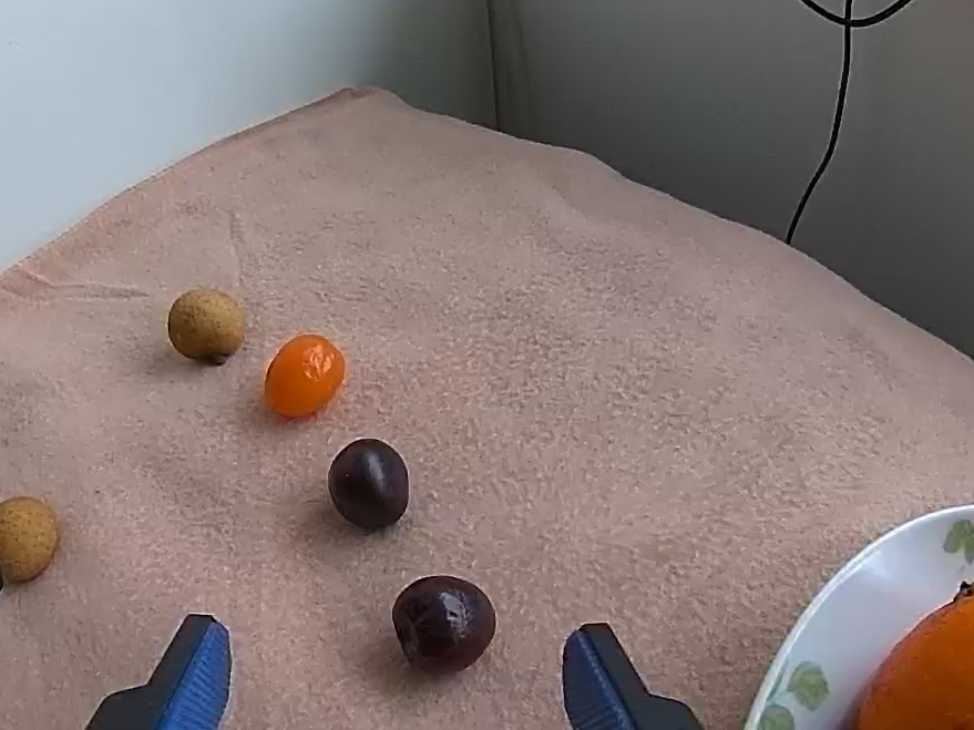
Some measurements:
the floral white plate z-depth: 12 cm
